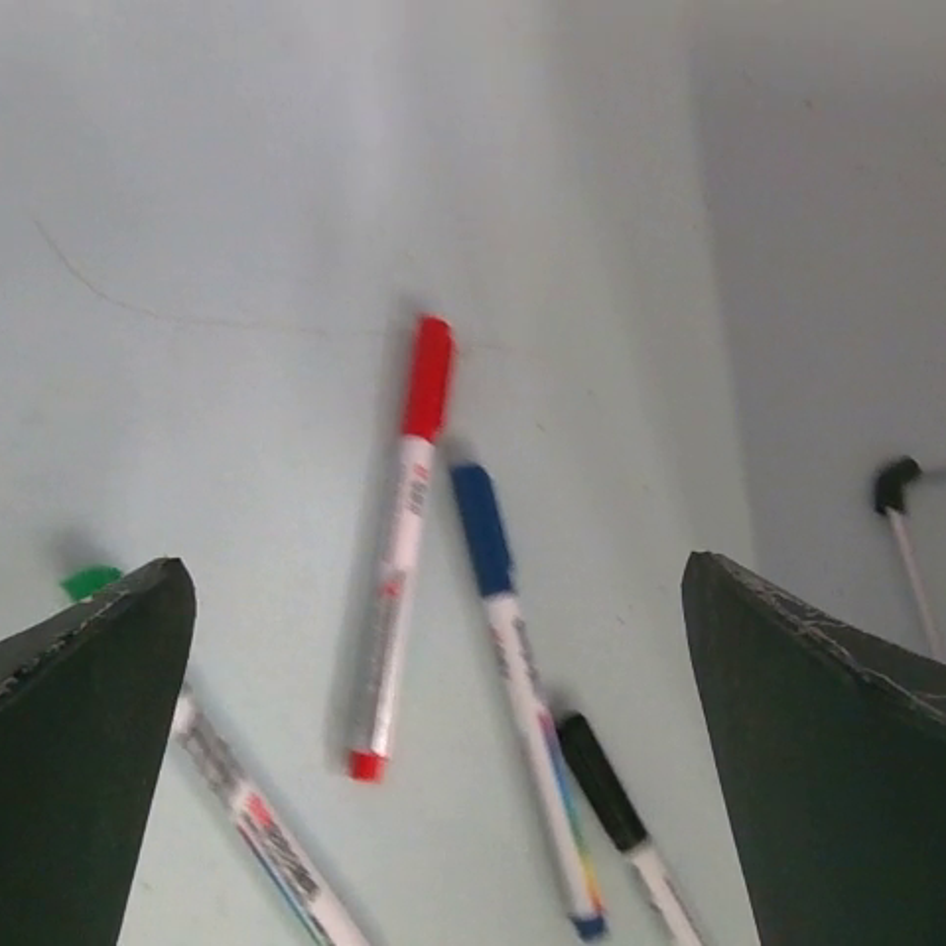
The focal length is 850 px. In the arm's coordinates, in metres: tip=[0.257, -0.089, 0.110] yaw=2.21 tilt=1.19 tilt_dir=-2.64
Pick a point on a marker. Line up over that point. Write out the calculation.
Marker: pixel (430, 353)
Spot straight below the gripper: (326, 642)
Offset right in the picture ≈ 0.029 m
Offset up in the picture ≈ 0.092 m
Picture right, in the arm's axes = (cos(yaw), sin(yaw)) = (cos(2.21), sin(2.21)) = (-0.597, 0.803)
Picture up, in the arm's axes = (-sin(yaw), cos(yaw)) = (-0.803, -0.597)
Move = offset right * picture right + offset up * picture up = 0.029 * (-0.597, 0.803) + 0.092 * (-0.803, -0.597) = (-0.091, -0.032) m
New position = tip + move = (0.257, -0.089) + (-0.091, -0.032) = (0.166, -0.121) m
Distance to move = sqrt((-0.091)^2 + (-0.032)^2) = 0.096 m
Lined up to begin with (within 0.02 m)? 0.096 >= 0.02, so no
